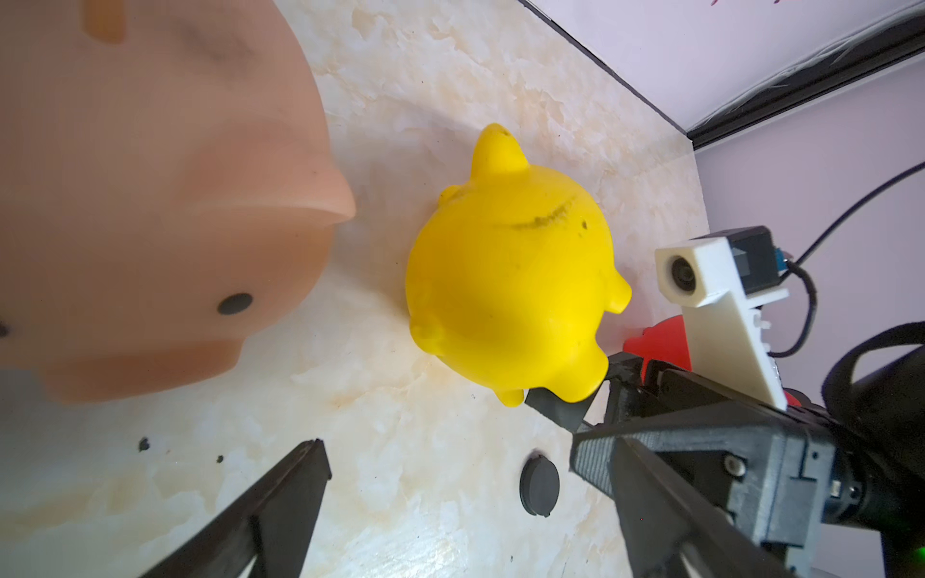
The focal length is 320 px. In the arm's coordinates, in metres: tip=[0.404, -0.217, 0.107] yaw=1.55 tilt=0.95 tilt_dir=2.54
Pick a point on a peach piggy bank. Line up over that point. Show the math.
Peach piggy bank: pixel (175, 193)
Where the gripper would land: (356, 424)
Error right in the image ≈ -0.074 m
Error up in the image ≈ 0.053 m
Image right, in the arm's axes = (cos(yaw), sin(yaw)) = (cos(1.55), sin(1.55)) = (0.021, 1.000)
Image up, in the arm's axes = (-sin(yaw), cos(yaw)) = (-1.000, 0.021)
Move = error right * image right + error up * image up = -0.074 * (0.021, 1.000) + 0.053 * (-1.000, 0.021) = (-0.055, -0.073) m
Target = tip + move = (0.404, -0.217) + (-0.055, -0.073) = (0.349, -0.290) m
Distance to move = sqrt((-0.055)^2 + (-0.073)^2) = 0.091 m
Lined up already (within 0.02 m)? 0.091 >= 0.02, so no
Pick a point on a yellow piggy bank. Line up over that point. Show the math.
Yellow piggy bank: pixel (515, 283)
Where the gripper would land: (356, 424)
Error right in the image ≈ 0.025 m
Error up in the image ≈ 0.055 m
Image right, in the arm's axes = (cos(yaw), sin(yaw)) = (cos(1.55), sin(1.55)) = (0.021, 1.000)
Image up, in the arm's axes = (-sin(yaw), cos(yaw)) = (-1.000, 0.021)
Move = error right * image right + error up * image up = 0.025 * (0.021, 1.000) + 0.055 * (-1.000, 0.021) = (-0.054, 0.026) m
Target = tip + move = (0.404, -0.217) + (-0.054, 0.026) = (0.350, -0.191) m
Distance to move = sqrt((-0.054)^2 + 0.026^2) = 0.060 m
Lined up already (within 0.02 m)? 0.060 >= 0.02, so no
